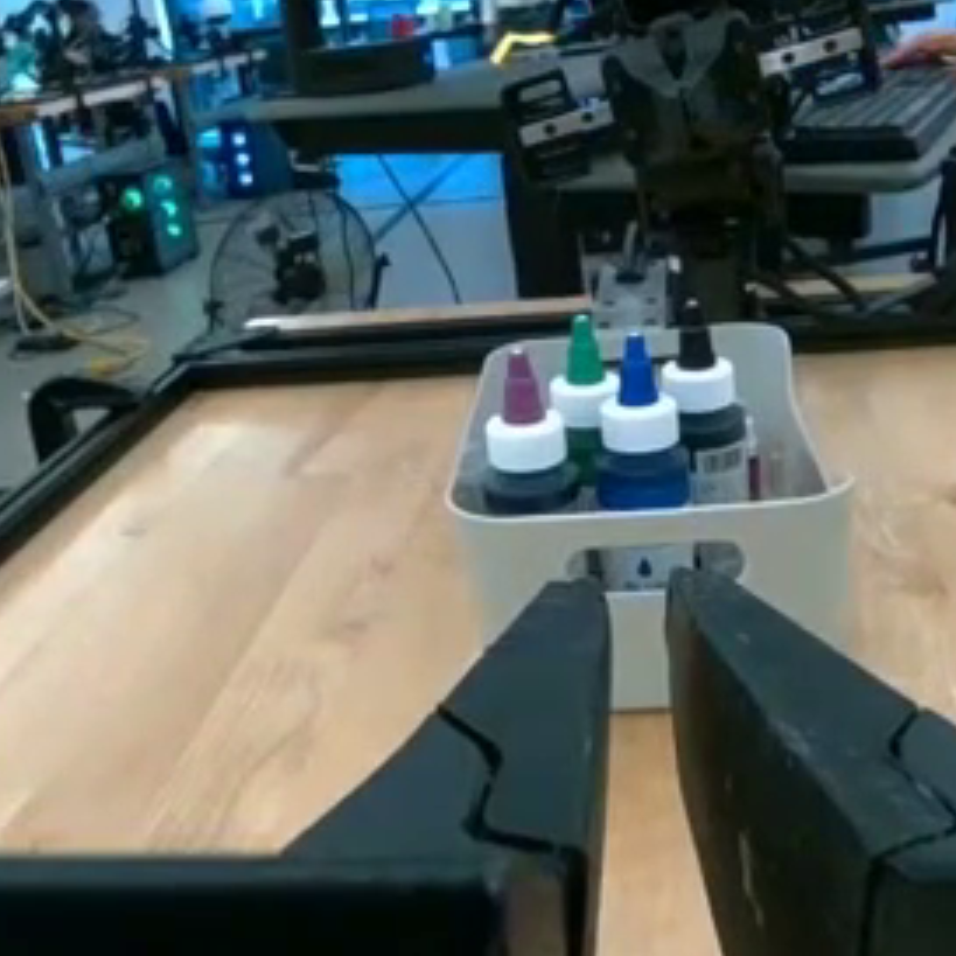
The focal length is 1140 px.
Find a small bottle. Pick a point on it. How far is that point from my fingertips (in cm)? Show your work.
Where the fingertips would meet: pixel (624, 603), depth ≈ 11.0 cm
Small bottle: pixel (530, 485), depth ≈ 38.8 cm
Ahead = object depth − fingertip depth = 38.8 − 11.0 = 27.8 cm
Right of the fingertips ≈ -0.6 cm
Down from the fingertips ≈ 0.8 cm
Total distance = √(ahead² + right² + down²) = √(27.8² + (-0.6)² + 0.8²) = 27.8 cm
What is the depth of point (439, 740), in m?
0.07
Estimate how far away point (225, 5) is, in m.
4.96
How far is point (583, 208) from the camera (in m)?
1.12
